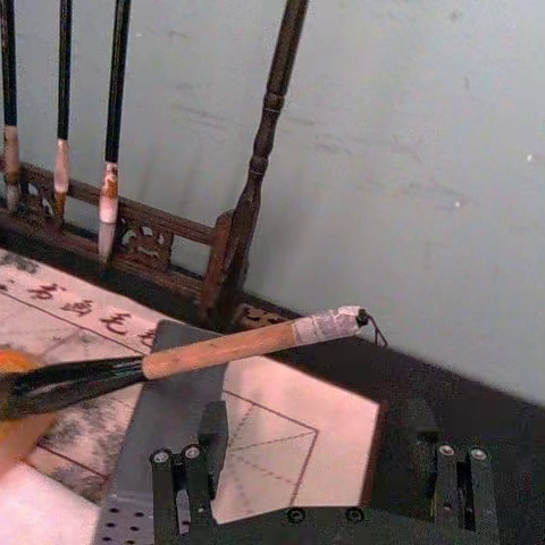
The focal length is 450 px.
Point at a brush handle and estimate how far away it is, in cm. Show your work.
Position in the image: (342, 323)
Edge pixels: (142, 366), (362, 318)
Span in pixels = √((362 - 142)² + (366 - 318)²) = 225 px
Real span ≈ 11.4 cm
Distance = focal length · real span / span in pixels = 450 · 11.4 / 225 = 22.8 cm
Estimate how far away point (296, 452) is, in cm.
30.0
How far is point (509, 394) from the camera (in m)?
0.420
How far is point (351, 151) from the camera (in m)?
0.385
